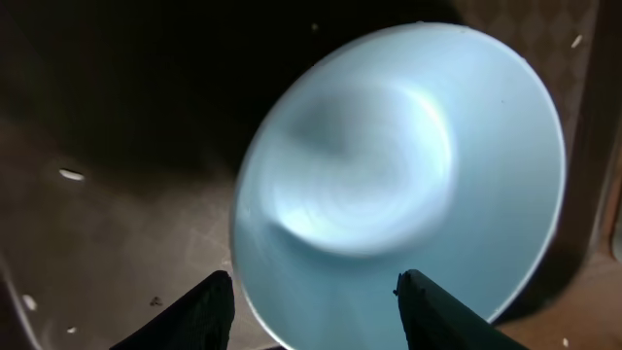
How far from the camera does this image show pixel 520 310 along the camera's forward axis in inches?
7.34

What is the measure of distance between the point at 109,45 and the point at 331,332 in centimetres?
13.3

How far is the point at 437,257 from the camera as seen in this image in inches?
5.77

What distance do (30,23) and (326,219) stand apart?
12.6 cm

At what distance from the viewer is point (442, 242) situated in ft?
0.48

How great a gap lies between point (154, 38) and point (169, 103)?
0.89 inches

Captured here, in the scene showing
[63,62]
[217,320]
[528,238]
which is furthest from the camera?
[528,238]

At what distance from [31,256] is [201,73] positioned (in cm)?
9.5

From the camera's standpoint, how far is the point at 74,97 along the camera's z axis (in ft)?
0.36

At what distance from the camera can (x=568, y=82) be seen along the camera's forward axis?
0.529 ft

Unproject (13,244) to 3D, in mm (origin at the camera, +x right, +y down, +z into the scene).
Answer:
(-111, 26, 116)

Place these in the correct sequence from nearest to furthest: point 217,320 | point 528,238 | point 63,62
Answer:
1. point 217,320
2. point 63,62
3. point 528,238

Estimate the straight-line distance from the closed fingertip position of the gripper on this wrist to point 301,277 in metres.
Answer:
0.04

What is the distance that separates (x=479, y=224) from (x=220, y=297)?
0.375 feet

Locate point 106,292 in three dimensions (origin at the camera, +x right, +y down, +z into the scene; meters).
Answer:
(-0.086, 0.048, 0.130)

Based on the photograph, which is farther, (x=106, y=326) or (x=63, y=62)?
(x=106, y=326)

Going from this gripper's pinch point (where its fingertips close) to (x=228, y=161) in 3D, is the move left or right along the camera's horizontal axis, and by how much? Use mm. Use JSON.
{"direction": "left", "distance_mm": 33}

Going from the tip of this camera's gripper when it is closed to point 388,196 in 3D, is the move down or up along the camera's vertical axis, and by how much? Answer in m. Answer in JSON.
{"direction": "up", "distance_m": 0.024}

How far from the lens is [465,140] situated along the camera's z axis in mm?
141

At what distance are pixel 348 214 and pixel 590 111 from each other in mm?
143

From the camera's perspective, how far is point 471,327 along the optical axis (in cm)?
6.0

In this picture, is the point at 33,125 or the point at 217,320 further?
the point at 33,125

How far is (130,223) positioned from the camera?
4.91 inches

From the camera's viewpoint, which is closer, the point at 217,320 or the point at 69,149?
the point at 217,320

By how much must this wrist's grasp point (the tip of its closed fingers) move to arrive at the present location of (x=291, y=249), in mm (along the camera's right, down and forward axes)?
(-9, -1, 44)

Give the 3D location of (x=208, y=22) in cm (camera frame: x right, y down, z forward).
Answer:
(-3.8, -5.5, 11.3)

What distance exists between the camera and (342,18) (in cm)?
12.4
